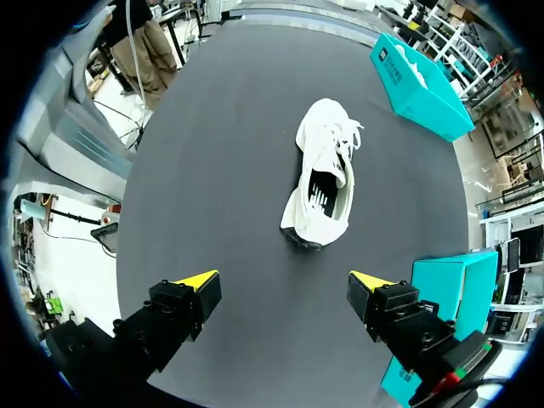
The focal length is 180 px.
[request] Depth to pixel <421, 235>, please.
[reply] It's 12.8 in away.
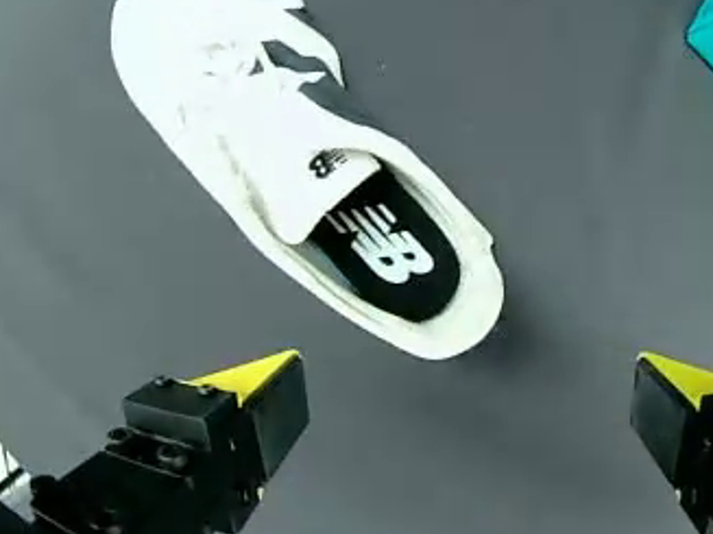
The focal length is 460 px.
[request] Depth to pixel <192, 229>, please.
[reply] It's 11.4 in away.
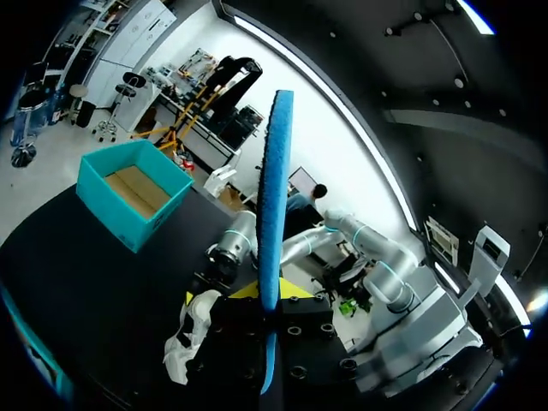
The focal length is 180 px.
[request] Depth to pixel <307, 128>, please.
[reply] It's 114.2 in away.
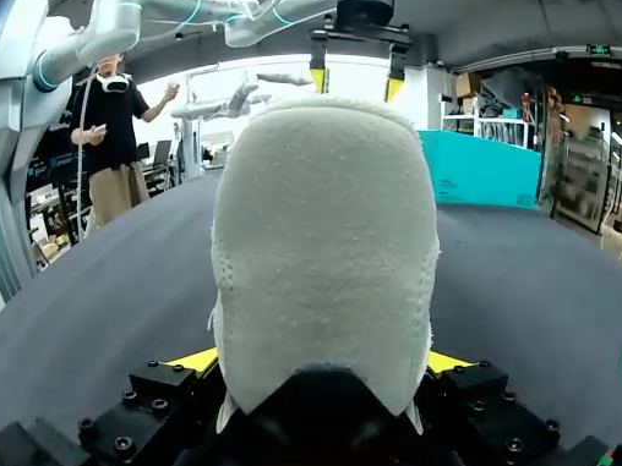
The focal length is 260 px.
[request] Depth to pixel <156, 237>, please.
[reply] It's 12.6 in away.
